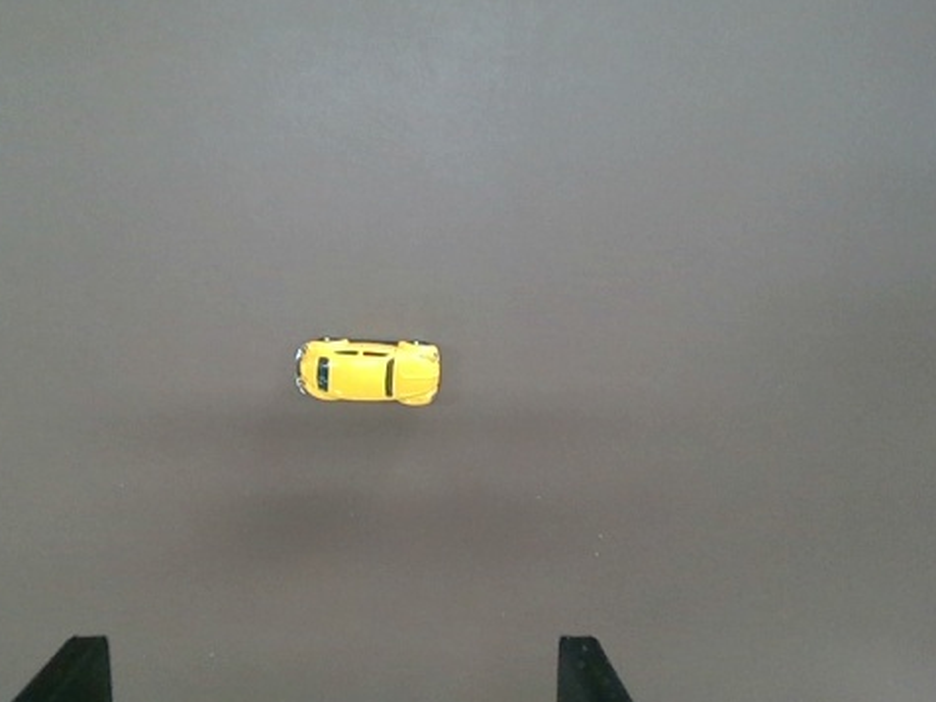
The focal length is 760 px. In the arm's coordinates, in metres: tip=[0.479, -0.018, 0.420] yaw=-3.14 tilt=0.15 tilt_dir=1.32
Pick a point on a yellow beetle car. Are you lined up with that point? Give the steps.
Yellow beetle car: at (336, 367)
Going straight down, the gripper lands at: (392, 312)
Offset right in the picture ≈ -0.041 m
Offset up in the picture ≈ -0.034 m
Picture right, in the arm's axes = (cos(yaw), sin(yaw)) = (cos(-3.14), sin(-3.14)) = (-1.000, -0.002)
Picture up, in the arm's axes = (-sin(yaw), cos(yaw)) = (0.002, -1.000)
Move = offset right × picture right + offset up × picture up = -0.041 × (-1.000, -0.002) + (-0.034) × (0.002, -1.000) = (0.041, 0.034) m
New position = tip + move = (0.479, -0.018) + (0.041, 0.034) = (0.520, 0.016) m
Length of the move = √(0.041² + 0.034²) = 0.053 m
Lined up (within 0.02 m)? 0.053 ≥ 0.02, so no
